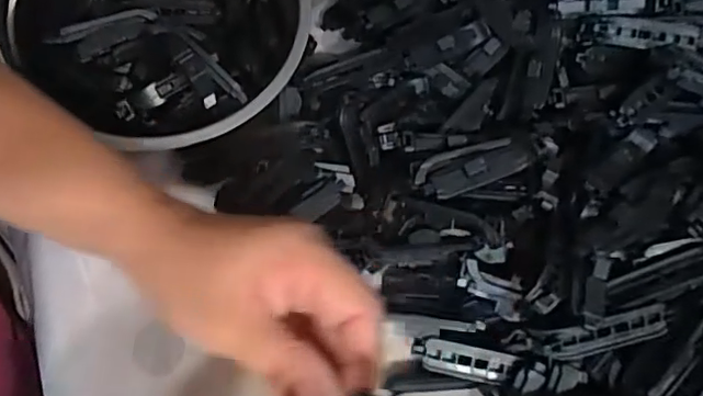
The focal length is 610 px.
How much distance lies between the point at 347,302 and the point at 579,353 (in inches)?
6.82

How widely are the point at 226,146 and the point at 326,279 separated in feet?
0.62

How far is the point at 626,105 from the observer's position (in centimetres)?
41.2

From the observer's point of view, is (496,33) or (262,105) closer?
(262,105)

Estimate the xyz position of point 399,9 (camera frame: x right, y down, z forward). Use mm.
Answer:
(31, -130, 417)

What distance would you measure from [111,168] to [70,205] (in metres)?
0.02

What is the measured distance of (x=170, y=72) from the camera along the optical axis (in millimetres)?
376

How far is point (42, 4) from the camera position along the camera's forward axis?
1.297 ft

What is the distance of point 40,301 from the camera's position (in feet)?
1.18

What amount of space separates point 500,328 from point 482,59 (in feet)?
0.61

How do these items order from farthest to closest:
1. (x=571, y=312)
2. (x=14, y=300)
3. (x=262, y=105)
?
(x=14, y=300)
(x=262, y=105)
(x=571, y=312)

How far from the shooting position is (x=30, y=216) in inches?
10.76

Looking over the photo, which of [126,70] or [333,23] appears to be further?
[333,23]

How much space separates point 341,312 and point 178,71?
216 millimetres

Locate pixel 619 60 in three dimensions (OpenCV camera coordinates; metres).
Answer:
(0.184, -0.097, 0.446)

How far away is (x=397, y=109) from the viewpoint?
0.41 m

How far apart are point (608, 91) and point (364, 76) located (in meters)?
0.17

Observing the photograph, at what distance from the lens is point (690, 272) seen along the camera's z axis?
0.35 metres

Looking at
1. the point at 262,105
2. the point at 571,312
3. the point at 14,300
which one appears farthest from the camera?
the point at 14,300

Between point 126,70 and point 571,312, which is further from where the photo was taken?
point 126,70

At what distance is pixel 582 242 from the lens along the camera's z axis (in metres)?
0.34

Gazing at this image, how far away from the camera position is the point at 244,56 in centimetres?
40.5

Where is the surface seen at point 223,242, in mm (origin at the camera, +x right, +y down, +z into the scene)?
(-53, 18, 244)
